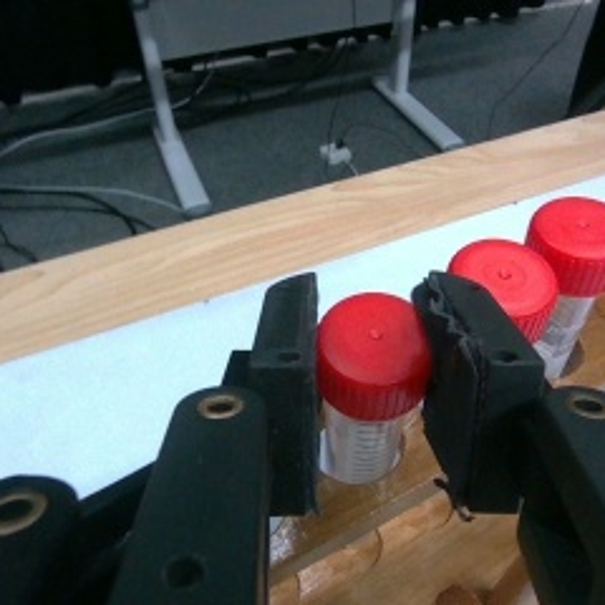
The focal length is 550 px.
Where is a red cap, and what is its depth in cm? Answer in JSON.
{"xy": [374, 354], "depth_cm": 7.9}
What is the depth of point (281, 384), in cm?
7.4
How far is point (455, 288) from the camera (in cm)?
8.6
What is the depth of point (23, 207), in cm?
140.9
